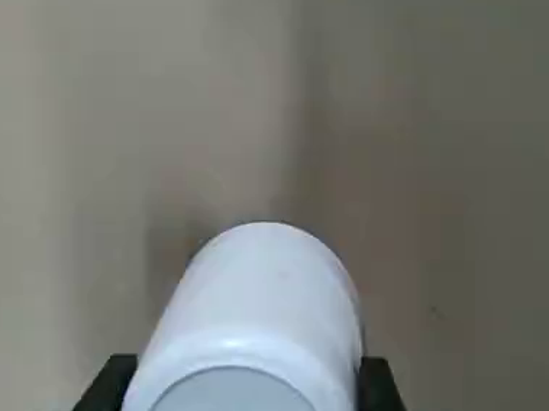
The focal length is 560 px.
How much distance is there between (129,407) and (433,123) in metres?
0.133

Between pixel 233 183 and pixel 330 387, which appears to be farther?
pixel 233 183

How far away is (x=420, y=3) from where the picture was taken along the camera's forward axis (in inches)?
7.51

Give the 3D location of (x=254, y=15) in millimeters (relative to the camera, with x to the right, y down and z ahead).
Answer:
(-7, -67, 195)

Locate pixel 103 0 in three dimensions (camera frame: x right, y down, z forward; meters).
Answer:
(-0.061, -0.073, 0.199)

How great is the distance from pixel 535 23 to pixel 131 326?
7.08 inches

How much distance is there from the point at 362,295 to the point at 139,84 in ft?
0.363

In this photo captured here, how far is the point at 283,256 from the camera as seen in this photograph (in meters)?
0.170

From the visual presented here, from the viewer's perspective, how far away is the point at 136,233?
0.680 ft

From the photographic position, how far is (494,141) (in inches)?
7.63

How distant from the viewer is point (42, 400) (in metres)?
0.218

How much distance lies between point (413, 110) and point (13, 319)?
0.550ft

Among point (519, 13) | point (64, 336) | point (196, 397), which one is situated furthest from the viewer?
point (64, 336)

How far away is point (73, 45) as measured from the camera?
0.201 metres

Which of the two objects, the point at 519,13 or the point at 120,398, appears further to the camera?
the point at 519,13

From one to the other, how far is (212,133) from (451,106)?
0.084 meters

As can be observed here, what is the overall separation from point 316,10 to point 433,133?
2.33 inches

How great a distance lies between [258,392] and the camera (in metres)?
0.124

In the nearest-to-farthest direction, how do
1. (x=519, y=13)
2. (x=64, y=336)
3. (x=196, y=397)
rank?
(x=196, y=397), (x=519, y=13), (x=64, y=336)

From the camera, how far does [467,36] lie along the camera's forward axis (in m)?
0.191

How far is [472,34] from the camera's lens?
0.625 ft

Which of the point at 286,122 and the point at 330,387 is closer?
the point at 330,387

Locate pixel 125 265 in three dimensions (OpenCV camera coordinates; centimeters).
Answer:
(-5.5, 2.2, 20.9)
